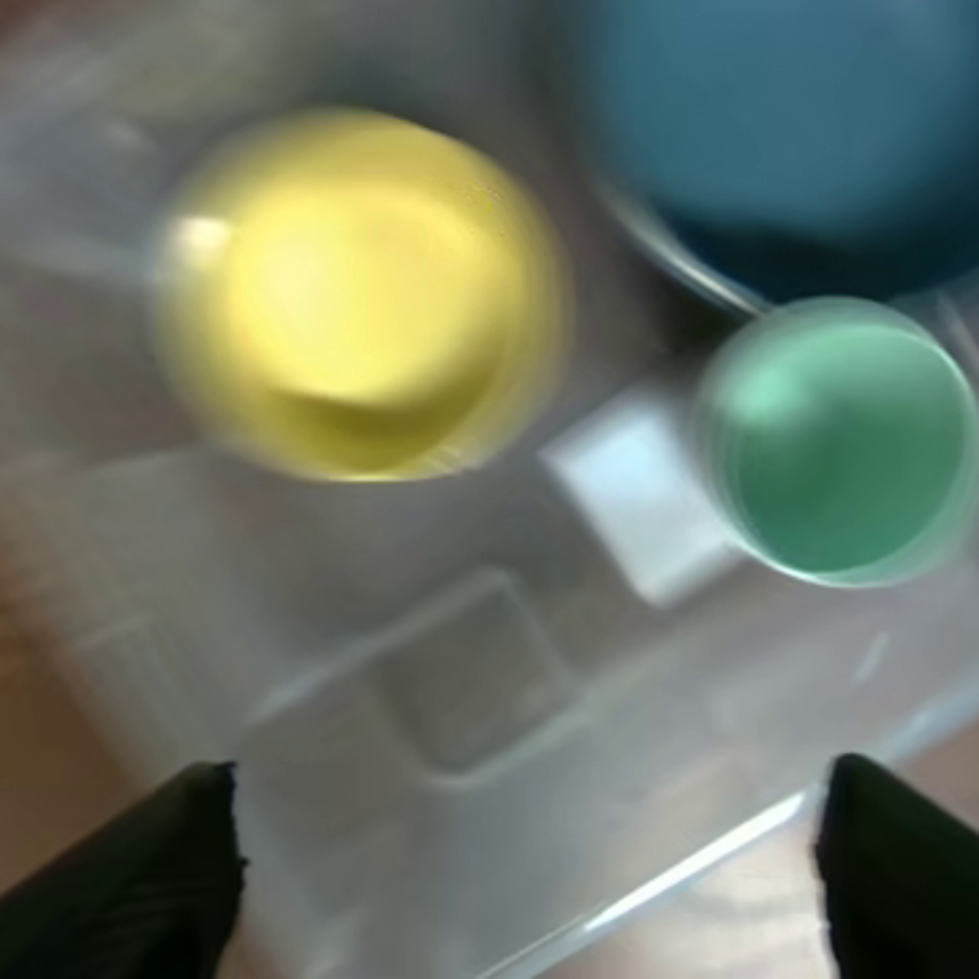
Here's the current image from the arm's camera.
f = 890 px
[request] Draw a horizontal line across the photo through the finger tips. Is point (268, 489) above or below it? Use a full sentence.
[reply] Point (268, 489) appears above the finger tips in the photo.
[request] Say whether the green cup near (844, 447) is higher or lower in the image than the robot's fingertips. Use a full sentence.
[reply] The green cup near (844, 447) is higher in the image.
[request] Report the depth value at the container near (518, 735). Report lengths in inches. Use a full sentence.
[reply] The camera is separated from the container near (518, 735) by 14.6 inches.
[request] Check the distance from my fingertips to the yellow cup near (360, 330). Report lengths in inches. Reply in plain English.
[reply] Straight-line range from the fingertips to the yellow cup near (360, 330): 9.9 inches.
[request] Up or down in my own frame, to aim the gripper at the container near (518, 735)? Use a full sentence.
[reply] In the gripper's frame, pointing straight at the container near (518, 735) requires the gripper to move down.
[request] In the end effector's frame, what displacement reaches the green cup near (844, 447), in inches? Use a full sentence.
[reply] The hand-frame displacement from the fingertips to the green cup near (844, 447) is 4.5 inches right, 1.8 inches down and 8.0 inches forward.
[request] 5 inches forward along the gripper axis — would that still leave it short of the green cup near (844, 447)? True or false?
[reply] True
